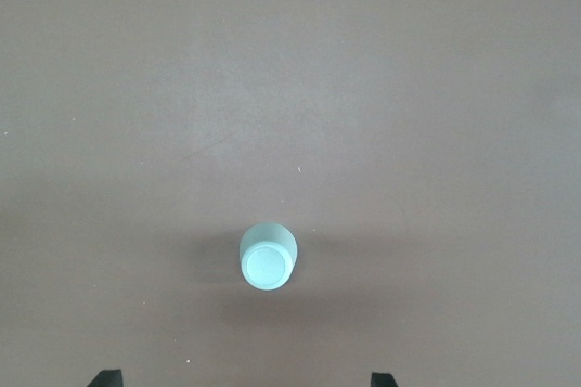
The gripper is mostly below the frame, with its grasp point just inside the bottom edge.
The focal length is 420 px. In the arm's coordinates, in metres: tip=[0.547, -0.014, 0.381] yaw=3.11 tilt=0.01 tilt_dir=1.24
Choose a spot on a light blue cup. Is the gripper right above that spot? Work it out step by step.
Light blue cup: pixel (268, 244)
Going straight down, the gripper lands at: (267, 249)
Error right in the picture ≈ 0.000 m
Error up in the picture ≈ 0.006 m
Picture right, in the arm's axes = (cos(yaw), sin(yaw)) = (cos(3.11), sin(3.11)) = (-1.000, 0.032)
Picture up, in the arm's axes = (-sin(yaw), cos(yaw)) = (-0.032, -1.000)
Move = error right * picture right + error up * picture up = 0.000 * (-1.000, 0.032) + 0.006 * (-0.032, -1.000) = (0.000, -0.006) m
Target = tip + move = (0.547, -0.014) + (0.000, -0.006) = (0.547, -0.020) m
Length of the move = sqrt(0.000^2 + (-0.006)^2) = 0.006 m
Lined up (within 0.02 m)? 0.006 < 0.02, so yes
